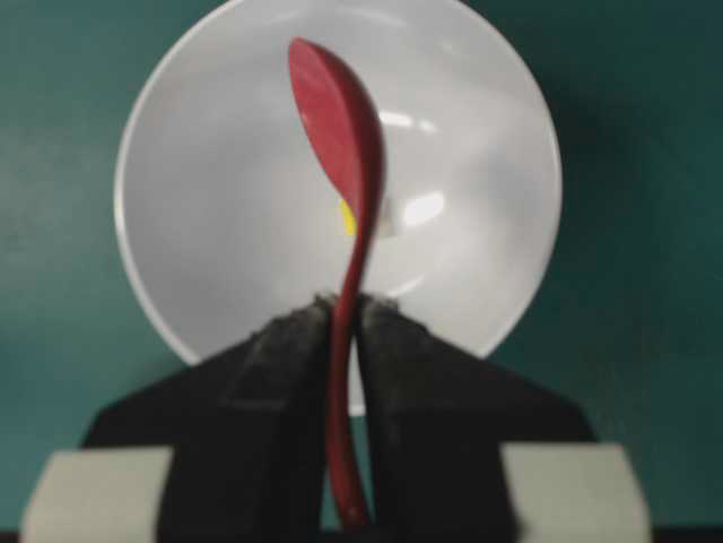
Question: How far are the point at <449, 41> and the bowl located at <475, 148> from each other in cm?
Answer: 4.1

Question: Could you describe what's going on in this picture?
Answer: A dark gripper is holding a red spoon by its handle above a white bowl. The bowl sits on a teal-green surface, and a small yellow patch can be seen inside it, partly hidden behind the spoon.

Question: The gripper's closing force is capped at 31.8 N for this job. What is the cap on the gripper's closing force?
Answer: 31.8 N

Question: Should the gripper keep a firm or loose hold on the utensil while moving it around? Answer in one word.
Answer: Firm

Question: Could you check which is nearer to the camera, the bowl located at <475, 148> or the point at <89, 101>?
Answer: bowl located at <475, 148>

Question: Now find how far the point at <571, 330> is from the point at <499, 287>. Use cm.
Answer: 5.9

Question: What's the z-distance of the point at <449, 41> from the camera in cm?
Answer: 25.0

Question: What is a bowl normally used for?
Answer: It is normally used to hold or serve food.

